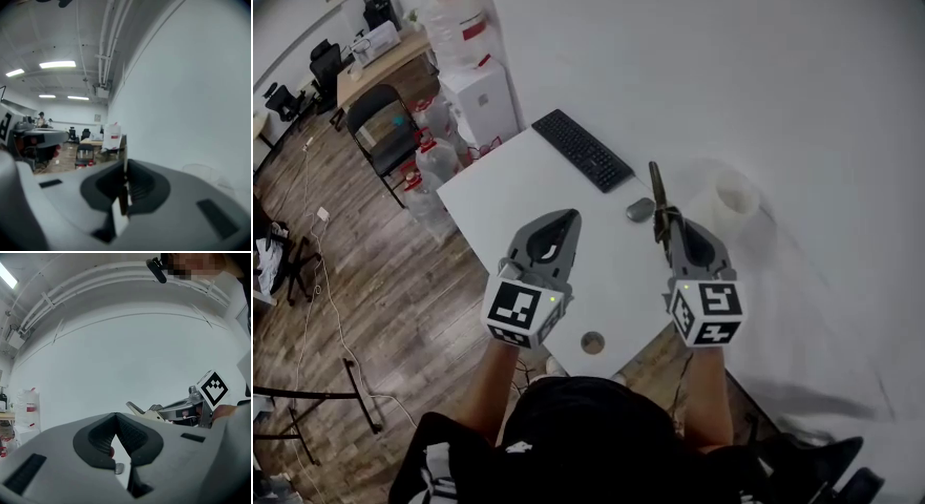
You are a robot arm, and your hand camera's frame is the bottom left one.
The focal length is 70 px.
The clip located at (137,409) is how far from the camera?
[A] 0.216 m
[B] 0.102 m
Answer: A
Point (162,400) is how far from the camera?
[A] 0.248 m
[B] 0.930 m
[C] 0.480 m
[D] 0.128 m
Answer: C
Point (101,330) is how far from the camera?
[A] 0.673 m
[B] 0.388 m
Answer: A
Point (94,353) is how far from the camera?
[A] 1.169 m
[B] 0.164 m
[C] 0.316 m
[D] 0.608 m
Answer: D
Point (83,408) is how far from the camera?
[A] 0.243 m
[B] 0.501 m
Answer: B
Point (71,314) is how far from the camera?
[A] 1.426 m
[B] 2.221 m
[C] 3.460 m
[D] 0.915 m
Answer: D
